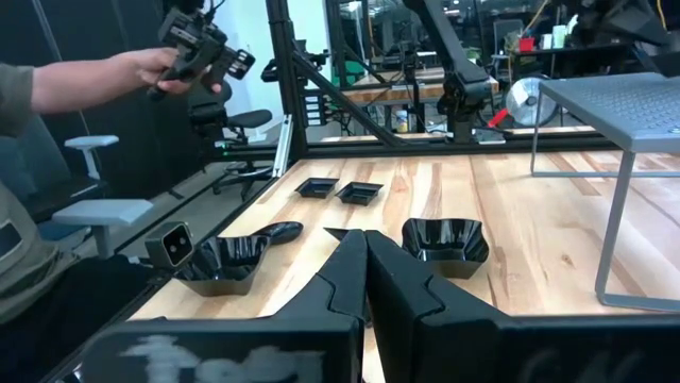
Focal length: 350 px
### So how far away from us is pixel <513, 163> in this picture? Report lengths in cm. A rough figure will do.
~64 cm.

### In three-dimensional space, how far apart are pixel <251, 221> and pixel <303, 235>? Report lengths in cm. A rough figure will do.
~11 cm.

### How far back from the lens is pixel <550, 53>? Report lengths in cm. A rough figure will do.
~335 cm.

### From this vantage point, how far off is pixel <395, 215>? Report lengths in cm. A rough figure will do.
~51 cm.

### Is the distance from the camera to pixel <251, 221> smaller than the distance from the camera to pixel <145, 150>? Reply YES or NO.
YES.

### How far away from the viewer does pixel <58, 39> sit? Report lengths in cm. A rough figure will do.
~217 cm.

